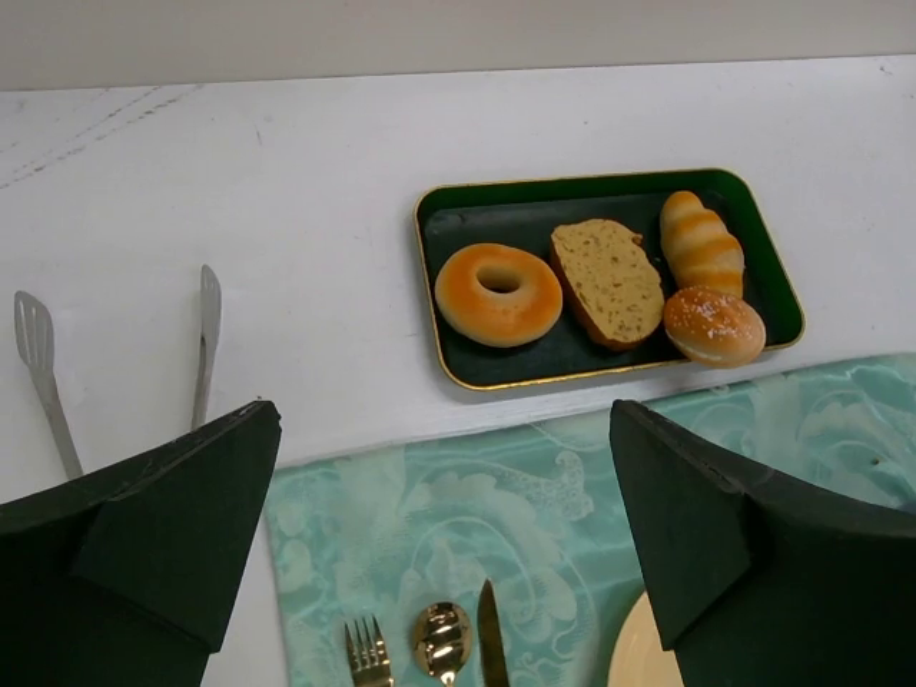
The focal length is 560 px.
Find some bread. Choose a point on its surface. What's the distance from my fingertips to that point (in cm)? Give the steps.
Where the fingertips would meet: at (439, 412), depth ≈ 14.9 cm
Bread: at (714, 324), depth ≈ 39.9 cm
Ahead = object depth - fingertip depth = 39.9 - 14.9 = 25.0 cm
Right of the fingertips ≈ 18.7 cm
Down from the fingertips ≈ -3.6 cm
Total distance = √(ahead² + right² + down²) = √(25.0² + 18.7² + (-3.6)²) = 31.4 cm
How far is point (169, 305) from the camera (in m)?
0.425
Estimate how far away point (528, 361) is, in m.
0.445
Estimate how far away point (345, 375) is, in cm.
42.3
